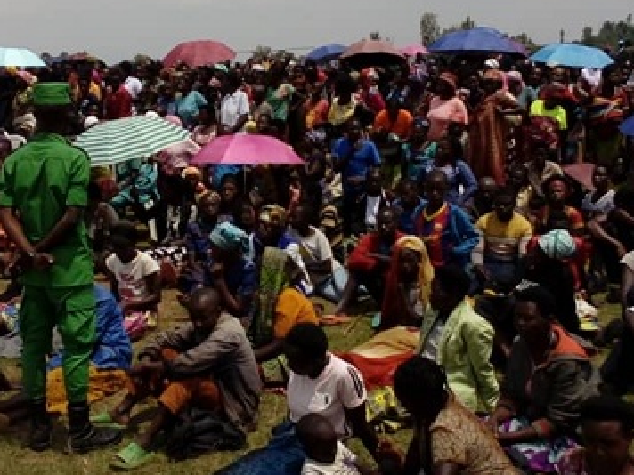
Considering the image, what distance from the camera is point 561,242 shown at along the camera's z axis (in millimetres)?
7378

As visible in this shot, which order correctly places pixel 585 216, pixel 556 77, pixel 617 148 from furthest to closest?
pixel 556 77
pixel 617 148
pixel 585 216

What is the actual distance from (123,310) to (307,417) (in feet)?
12.3

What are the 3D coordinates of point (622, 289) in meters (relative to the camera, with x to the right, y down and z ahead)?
(2.28, 0.38, 7.49)

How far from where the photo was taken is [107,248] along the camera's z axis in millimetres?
9134

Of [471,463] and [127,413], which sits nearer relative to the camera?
[471,463]

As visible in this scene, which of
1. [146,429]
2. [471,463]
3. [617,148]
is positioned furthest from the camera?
[617,148]

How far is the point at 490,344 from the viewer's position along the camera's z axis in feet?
19.7

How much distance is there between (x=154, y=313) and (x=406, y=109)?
513 centimetres

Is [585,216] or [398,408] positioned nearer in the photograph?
[398,408]

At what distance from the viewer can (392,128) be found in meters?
11.7

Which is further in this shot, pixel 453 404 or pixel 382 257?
pixel 382 257

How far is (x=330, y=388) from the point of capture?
5.25 meters

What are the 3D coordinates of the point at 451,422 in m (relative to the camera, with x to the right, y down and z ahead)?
(0.61, 0.84, 4.49)

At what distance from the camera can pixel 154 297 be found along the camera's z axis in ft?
26.8

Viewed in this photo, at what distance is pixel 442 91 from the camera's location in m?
11.5

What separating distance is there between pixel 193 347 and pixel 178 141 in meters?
4.58

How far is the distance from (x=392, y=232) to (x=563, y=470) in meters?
4.54

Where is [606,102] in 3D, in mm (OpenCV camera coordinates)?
(3418, -1605, 11824)

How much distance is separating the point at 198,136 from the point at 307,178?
1961mm

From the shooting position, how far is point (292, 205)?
1010cm

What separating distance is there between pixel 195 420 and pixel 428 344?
1554 mm

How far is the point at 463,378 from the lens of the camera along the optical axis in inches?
241
